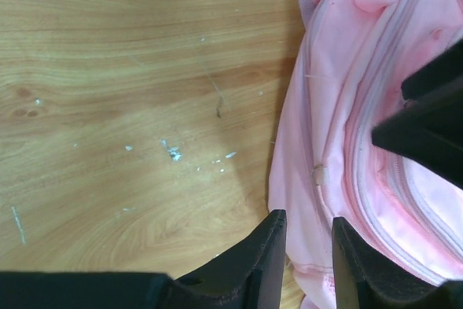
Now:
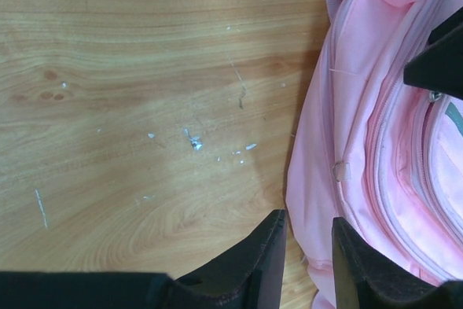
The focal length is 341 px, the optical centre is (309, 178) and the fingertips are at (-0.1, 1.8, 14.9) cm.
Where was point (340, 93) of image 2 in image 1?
[317, 98]
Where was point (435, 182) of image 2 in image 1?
[411, 182]
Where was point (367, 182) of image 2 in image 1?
[347, 185]
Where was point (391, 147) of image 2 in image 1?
[369, 149]
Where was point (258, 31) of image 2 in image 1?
[233, 41]
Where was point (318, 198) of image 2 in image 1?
[299, 203]
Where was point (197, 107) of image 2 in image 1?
[174, 118]
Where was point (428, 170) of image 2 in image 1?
[404, 170]
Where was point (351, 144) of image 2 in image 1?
[329, 148]
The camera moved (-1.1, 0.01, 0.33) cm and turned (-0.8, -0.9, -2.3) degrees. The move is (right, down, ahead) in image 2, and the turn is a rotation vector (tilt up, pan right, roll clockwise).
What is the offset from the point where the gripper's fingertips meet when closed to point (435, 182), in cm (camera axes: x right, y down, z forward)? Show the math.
Match in image 1: (411, 182)
Lens distortion: small
With the camera's turn undone = (411, 182) rotated by (0.8, 0.9, 2.3) degrees = (417, 181)
Shift in x = 417 - 435 = -18 px
Pixels from centre = 417 - 309 = 108 px
Depth = (focal length · move right - pixels from centre · move ahead) / shift = (341 · (-1.1) - 108 · 0.33) / (-18) = (-375.1 - 35.64) / (-18) = -410.74 / (-18) = 22.8 cm
Right of the camera = (x - centre x) · depth / focal length = (435 - 309) · 22.8 / 341 = 8.4 cm
Down from the camera = (y - centre y) · depth / focal length = (182 - 178) · 22.8 / 341 = 0.3 cm
From the fingertips = (right, down, depth) - fingertips = (8.4, 0.3, 22.8) - (-0.1, 1.8, 14.9) = (8.5, -1.5, 7.9) cm
Between the fingers? no
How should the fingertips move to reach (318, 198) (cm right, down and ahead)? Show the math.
Match in image 1: (299, 203)
Lens distortion: small
With the camera's turn undone = (299, 203) rotated by (0.8, 0.9, 2.3) degrees = (303, 198)
Shift in x = 303 - 318 = -15 px
Pixels from centre = 303 - 309 = -6 px
Depth = (focal length · move right - pixels from centre · move ahead) / shift = (341 · (-1.1) - (-6) · 0.33) / (-15) = (-375.1 - (-1.98)) / (-15) = -373.12 / (-15) = 24.9 cm
Right of the camera = (x - centre x) · depth / focal length = (318 - 309) · 24.9 / 341 = 0.7 cm
Down from the camera = (y - centre y) · depth / focal length = (198 - 178) · 24.9 / 341 = 1.5 cm
From the fingertips = (right, down, depth) - fingertips = (0.7, 1.5, 24.9) - (-0.1, 1.8, 14.9) = (0.8, -0.3, 10.0) cm
Between the fingers? no
